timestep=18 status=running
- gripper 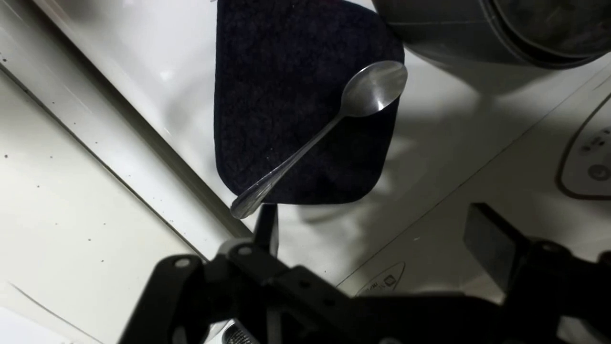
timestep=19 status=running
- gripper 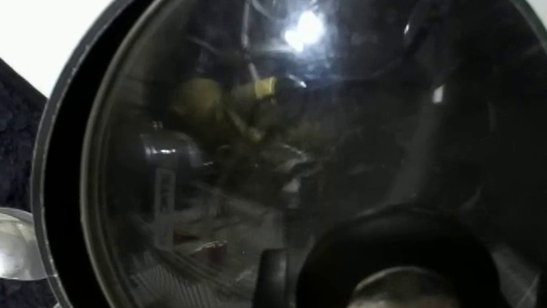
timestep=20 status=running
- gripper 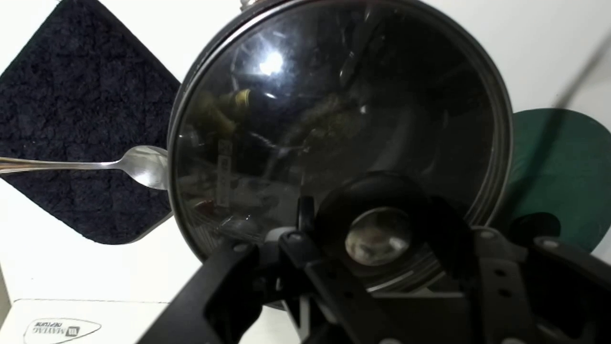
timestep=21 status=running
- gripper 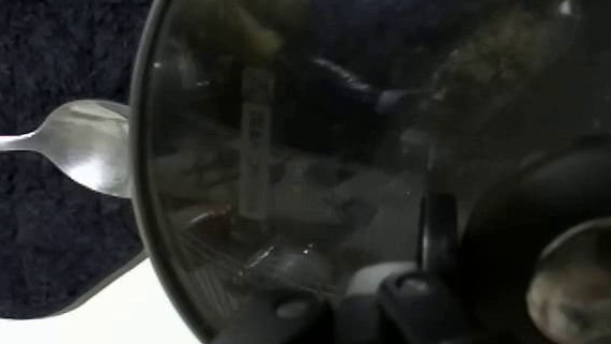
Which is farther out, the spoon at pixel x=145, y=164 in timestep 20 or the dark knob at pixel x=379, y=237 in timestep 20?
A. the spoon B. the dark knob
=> A.
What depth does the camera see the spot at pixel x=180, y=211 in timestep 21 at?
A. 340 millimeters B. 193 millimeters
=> B.
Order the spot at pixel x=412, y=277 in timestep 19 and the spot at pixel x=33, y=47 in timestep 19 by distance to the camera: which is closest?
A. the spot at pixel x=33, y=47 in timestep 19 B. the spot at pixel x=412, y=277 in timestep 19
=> B.
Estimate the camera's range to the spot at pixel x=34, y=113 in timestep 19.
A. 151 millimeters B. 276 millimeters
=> B.
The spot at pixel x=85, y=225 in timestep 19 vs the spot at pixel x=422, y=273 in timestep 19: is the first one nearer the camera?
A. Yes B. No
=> B.
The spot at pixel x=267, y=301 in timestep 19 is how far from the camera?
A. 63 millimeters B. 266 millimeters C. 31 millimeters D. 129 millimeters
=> D.
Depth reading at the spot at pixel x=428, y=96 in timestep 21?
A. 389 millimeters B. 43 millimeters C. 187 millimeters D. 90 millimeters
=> C.
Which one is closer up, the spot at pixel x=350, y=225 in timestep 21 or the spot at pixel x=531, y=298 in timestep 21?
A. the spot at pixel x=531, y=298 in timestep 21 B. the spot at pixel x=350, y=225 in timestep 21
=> A.
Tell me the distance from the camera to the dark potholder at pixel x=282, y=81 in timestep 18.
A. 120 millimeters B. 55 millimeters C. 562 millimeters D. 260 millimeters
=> D.
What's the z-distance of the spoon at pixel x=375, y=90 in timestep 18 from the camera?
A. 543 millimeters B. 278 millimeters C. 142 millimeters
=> B.
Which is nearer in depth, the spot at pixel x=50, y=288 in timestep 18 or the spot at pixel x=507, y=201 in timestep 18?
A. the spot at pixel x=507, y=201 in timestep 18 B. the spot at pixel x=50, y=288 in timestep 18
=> B.
